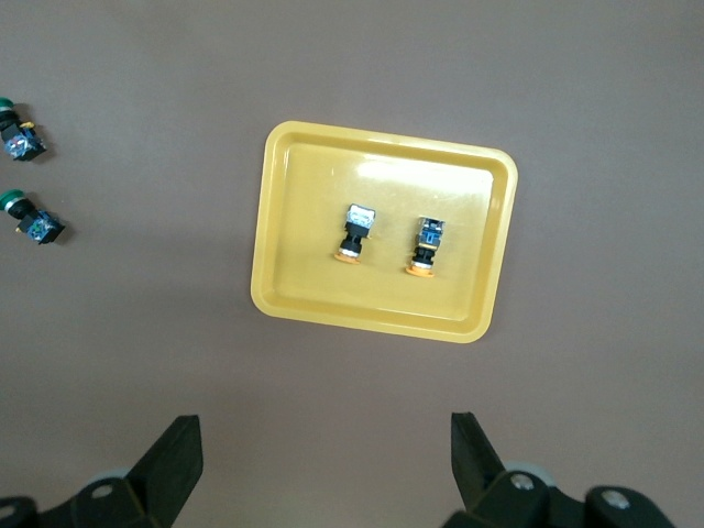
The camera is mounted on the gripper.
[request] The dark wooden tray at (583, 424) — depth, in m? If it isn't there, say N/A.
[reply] N/A
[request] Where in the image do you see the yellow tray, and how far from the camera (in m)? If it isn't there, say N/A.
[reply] (285, 219), 0.598 m
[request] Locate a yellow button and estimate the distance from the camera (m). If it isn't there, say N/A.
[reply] N/A
